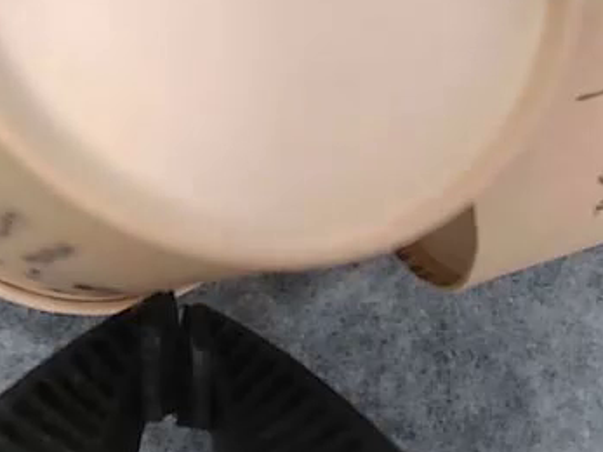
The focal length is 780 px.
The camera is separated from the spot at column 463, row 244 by 12 centimetres.
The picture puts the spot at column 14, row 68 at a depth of 6 centimetres.
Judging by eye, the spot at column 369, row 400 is 16 centimetres from the camera.
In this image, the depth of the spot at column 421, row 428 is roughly 16 centimetres.
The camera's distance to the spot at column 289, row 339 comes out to 15 centimetres.
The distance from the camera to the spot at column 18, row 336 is 13 centimetres.
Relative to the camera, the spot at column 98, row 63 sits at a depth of 6 centimetres.
